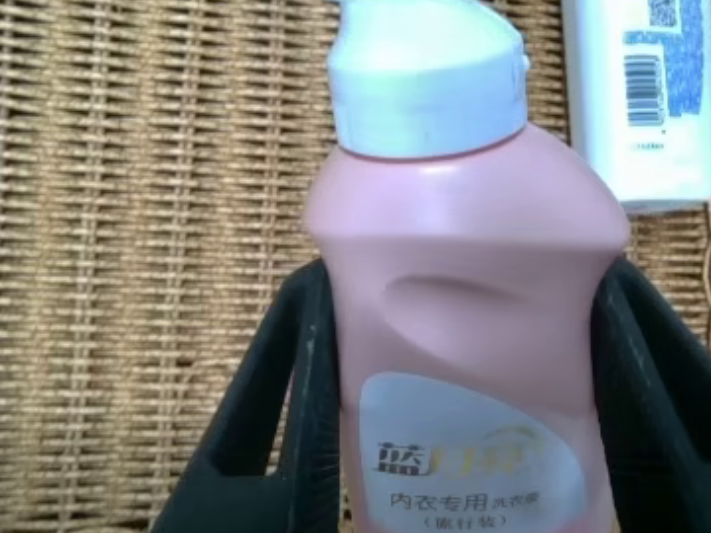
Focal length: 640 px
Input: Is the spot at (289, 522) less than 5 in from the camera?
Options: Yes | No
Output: Yes
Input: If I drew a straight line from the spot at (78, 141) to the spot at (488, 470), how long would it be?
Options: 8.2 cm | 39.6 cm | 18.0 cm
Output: 18.0 cm
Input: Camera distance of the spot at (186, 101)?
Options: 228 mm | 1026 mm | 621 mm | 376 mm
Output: 228 mm
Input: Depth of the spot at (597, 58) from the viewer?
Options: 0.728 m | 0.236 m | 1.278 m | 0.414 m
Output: 0.236 m
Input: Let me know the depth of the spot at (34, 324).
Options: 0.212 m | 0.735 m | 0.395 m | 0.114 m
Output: 0.212 m
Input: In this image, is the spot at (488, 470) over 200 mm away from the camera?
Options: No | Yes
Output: No
